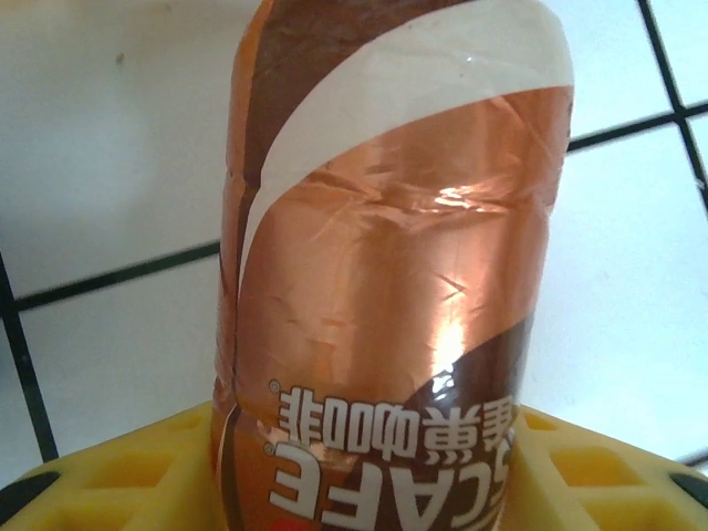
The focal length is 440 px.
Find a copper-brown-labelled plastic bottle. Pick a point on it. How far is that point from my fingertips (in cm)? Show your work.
Where the fingertips would meet: pixel (358, 427), depth ≈ 9.4 cm
Copper-brown-labelled plastic bottle: pixel (387, 277), depth ≈ 6.1 cm
Ahead = object depth − fingertip depth = 6.1 − 9.4 = -3.3 cm
Right of the fingertips ≈ 0.4 cm
Down from the fingertips ≈ -3.3 cm
Distance = √(ahead² + right² + down²) = √((-3.3)² + 0.4² + (-3.3)²) = 4.7 cm
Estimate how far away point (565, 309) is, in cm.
12.6
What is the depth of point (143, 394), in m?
0.113
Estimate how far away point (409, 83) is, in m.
0.060
